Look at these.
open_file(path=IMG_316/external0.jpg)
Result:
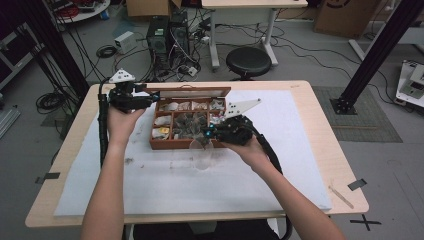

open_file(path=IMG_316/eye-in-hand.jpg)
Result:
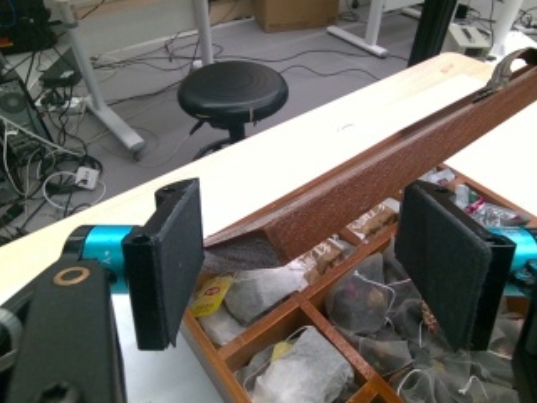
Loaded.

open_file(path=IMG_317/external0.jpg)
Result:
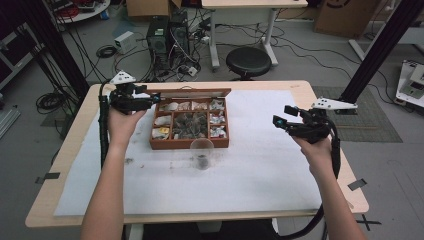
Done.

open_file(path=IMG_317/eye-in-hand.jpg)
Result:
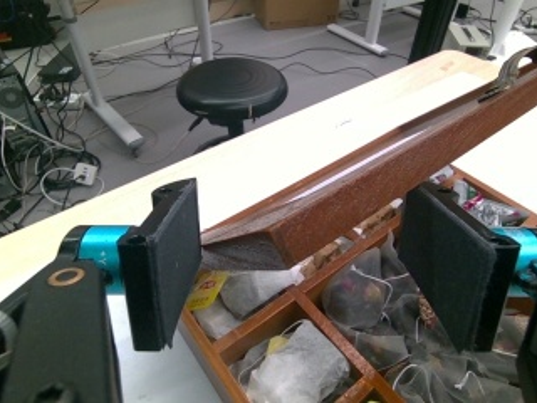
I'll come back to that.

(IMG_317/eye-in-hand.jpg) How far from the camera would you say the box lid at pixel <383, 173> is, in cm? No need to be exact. Approximately 8 centimetres.
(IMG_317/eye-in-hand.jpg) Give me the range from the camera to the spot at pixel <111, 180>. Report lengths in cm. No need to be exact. The depth is 138 centimetres.
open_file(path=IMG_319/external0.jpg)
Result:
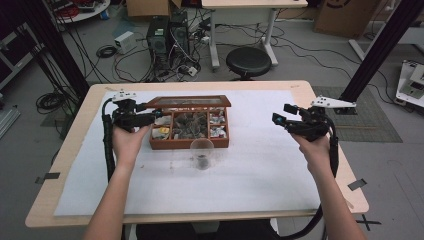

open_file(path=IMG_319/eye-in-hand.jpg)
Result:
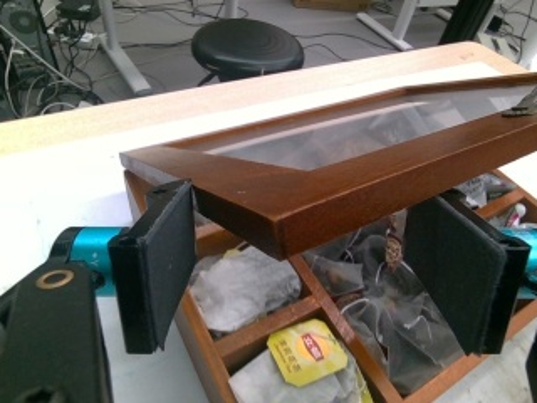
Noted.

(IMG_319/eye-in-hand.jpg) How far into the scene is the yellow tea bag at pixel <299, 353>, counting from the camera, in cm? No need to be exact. Roughly 17 centimetres.
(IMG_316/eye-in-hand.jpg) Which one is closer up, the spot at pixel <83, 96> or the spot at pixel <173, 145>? The spot at pixel <173, 145>, I think.
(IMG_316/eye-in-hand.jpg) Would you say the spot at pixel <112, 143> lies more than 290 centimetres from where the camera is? no
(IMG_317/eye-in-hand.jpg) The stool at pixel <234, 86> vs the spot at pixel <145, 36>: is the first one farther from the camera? no
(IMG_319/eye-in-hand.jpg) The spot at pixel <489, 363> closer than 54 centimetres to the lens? yes
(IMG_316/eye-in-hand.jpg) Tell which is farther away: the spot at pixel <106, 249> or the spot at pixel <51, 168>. I think the spot at pixel <51, 168>.
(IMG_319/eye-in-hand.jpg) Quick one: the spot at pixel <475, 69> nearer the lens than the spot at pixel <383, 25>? yes
